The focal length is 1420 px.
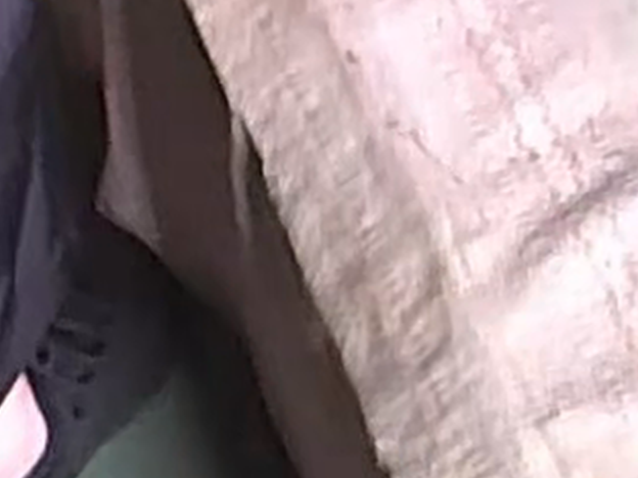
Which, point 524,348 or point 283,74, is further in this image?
point 283,74

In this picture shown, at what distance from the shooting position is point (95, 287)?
0.66 metres

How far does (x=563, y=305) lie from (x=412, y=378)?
4.9cm

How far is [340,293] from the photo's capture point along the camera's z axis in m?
0.42

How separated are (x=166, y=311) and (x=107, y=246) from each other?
0.137 ft

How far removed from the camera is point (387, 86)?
0.43 m

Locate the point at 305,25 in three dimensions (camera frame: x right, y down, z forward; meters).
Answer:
(-0.004, -0.065, 0.438)

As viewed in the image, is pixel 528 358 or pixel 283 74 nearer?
pixel 528 358

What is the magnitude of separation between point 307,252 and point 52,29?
24.8 centimetres

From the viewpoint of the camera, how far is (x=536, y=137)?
43.1 centimetres

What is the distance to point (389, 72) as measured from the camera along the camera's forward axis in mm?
432

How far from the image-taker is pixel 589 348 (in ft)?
1.31

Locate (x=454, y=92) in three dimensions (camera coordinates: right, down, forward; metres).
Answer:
(0.042, -0.045, 0.435)

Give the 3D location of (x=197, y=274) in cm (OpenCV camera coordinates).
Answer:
(-5.6, 1.7, 66.4)

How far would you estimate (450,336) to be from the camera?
1.281 feet

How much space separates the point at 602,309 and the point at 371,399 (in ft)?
0.23

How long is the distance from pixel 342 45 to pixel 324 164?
37mm

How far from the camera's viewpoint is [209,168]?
0.63 metres

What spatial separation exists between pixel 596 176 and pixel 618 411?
0.08 metres

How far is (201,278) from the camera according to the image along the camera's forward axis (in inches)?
26.15
